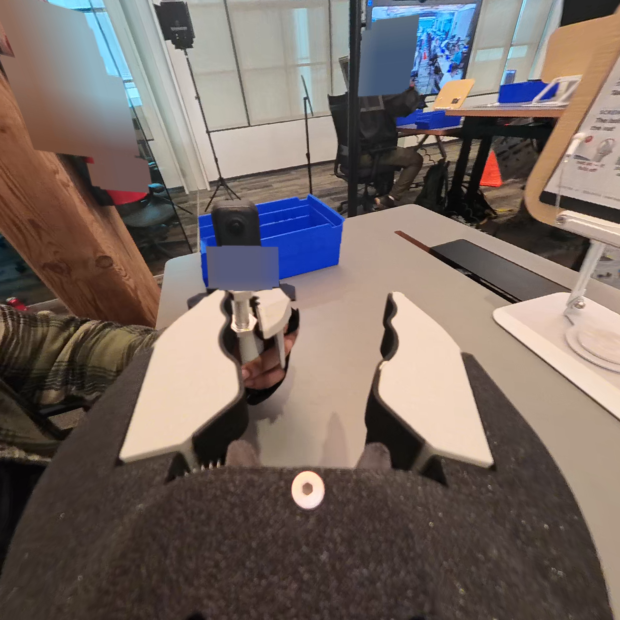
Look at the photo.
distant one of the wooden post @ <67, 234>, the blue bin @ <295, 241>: wooden post
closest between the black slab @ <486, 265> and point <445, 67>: black slab @ <486, 265>
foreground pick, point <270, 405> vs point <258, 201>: point <270, 405>
